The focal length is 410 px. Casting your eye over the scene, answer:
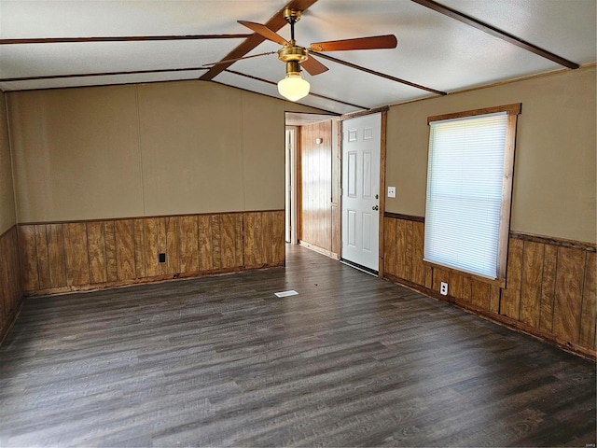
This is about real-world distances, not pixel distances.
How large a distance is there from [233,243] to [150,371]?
9.36 feet

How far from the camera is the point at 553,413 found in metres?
2.47

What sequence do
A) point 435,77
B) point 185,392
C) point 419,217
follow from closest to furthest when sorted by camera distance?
1. point 185,392
2. point 435,77
3. point 419,217

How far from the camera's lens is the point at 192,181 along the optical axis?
543cm

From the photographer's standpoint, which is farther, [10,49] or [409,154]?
[409,154]

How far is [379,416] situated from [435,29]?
2.50 m

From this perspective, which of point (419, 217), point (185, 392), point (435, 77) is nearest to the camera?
point (185, 392)

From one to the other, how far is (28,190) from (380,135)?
4.18 meters

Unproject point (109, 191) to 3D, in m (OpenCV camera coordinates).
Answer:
(-2.28, -0.39, 5.00)

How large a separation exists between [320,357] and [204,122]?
3.51 meters

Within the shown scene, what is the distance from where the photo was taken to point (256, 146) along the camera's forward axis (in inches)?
226

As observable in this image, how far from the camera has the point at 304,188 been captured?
7.56 meters

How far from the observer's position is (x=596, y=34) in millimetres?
2551

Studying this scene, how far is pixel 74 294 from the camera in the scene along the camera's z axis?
15.8ft

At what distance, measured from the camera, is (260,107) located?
225 inches

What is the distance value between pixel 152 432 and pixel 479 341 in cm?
264

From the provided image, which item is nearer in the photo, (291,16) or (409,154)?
(291,16)

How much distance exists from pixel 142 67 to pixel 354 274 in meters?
3.56

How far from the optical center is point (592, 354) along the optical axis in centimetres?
312

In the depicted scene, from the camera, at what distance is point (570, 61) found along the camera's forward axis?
120 inches

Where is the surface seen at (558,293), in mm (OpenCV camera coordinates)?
(2098, 561, 3346)

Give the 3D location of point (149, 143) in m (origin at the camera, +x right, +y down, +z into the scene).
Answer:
(-1.85, -1.00, 5.14)
